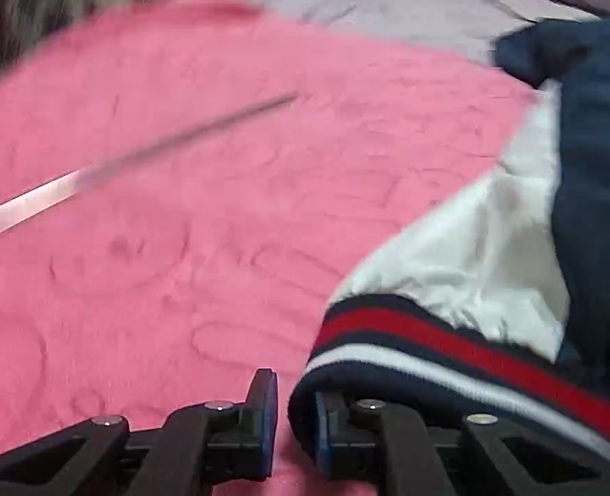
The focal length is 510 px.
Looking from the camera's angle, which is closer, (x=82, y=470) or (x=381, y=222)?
(x=82, y=470)

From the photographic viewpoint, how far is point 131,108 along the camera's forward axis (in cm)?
34.7

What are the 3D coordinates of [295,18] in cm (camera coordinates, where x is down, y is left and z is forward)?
(-26.3, 1.0, 54.9)

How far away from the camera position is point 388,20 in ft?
1.88

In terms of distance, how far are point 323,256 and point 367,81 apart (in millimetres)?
223

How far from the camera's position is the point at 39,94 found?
35.6cm

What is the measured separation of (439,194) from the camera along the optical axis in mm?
283

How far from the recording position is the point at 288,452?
16.0 cm

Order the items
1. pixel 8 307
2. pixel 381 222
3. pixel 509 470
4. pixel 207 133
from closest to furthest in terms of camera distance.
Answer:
pixel 509 470 → pixel 8 307 → pixel 381 222 → pixel 207 133

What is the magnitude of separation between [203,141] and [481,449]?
0.27 meters

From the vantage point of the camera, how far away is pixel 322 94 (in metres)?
0.38

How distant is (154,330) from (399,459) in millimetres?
141

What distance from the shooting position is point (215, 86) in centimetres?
38.4

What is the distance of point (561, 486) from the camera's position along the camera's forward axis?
6.4 cm

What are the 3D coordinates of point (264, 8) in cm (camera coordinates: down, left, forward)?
(-26.5, 4.4, 52.6)

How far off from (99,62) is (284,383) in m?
0.35

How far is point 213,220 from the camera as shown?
0.26m

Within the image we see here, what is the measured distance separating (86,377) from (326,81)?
30.7 cm

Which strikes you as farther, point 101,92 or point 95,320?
point 101,92

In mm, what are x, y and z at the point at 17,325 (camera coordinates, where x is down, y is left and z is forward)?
(32, 121, 192)

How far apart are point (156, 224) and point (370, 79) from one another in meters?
0.24

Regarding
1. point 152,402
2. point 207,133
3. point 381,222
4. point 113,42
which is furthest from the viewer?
point 113,42
